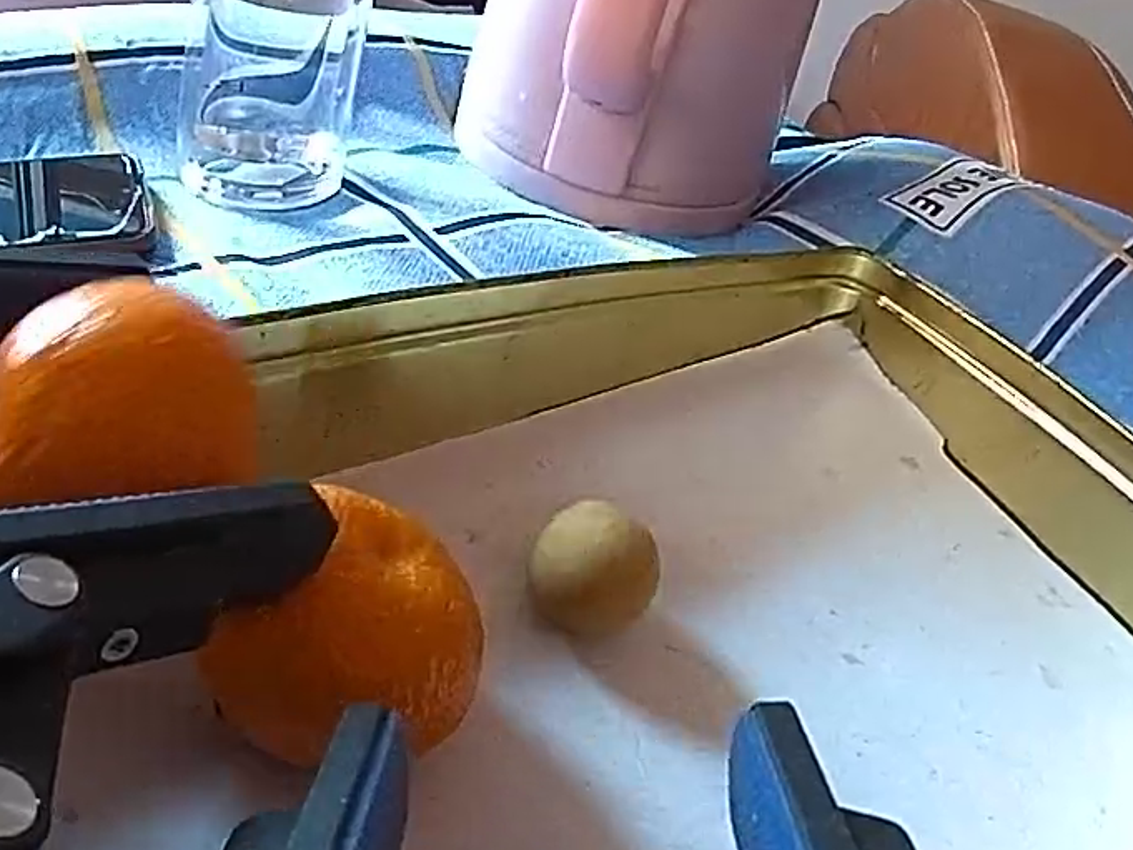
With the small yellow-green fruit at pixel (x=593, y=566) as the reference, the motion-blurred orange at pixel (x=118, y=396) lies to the left in the picture.
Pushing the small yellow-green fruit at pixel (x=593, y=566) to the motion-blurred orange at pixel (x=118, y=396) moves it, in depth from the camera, closer
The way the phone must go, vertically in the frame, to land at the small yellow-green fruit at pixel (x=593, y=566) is down.
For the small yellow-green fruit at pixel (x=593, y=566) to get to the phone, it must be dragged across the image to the left.
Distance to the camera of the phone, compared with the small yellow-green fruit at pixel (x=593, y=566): farther.
